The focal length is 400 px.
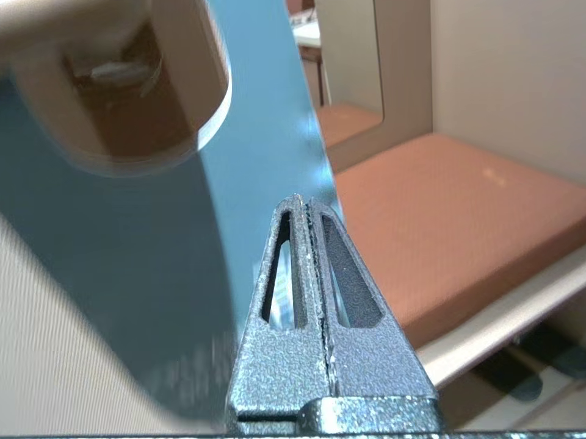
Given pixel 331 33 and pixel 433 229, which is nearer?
pixel 433 229

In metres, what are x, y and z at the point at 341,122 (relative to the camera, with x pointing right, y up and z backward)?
(0.120, 0.248, -1.028)

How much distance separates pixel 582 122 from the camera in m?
0.728

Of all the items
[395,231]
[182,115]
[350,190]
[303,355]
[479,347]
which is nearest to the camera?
[303,355]

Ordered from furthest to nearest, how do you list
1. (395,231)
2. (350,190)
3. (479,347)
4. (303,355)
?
(350,190) → (395,231) → (479,347) → (303,355)

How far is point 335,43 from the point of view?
3.212 ft

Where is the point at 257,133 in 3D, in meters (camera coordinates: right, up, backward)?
(-0.012, 0.028, -0.127)

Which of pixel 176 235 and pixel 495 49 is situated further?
pixel 495 49

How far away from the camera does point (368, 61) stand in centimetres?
91.9

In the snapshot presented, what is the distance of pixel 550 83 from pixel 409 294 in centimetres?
46.9

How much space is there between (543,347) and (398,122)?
634 millimetres

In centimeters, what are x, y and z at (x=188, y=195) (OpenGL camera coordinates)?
(-3.6, 0.8, -13.2)

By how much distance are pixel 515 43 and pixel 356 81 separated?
0.345 metres

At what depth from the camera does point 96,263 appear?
0.437ft

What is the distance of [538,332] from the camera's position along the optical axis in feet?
3.238

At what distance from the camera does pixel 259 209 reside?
0.447ft

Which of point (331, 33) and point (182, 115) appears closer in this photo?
point (182, 115)

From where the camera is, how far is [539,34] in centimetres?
71.8

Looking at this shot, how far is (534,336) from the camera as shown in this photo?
3.221 feet

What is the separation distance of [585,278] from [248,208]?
2.559ft

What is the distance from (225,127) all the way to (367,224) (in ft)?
2.314

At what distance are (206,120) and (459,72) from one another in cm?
91.4

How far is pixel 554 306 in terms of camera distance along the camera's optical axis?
686 millimetres
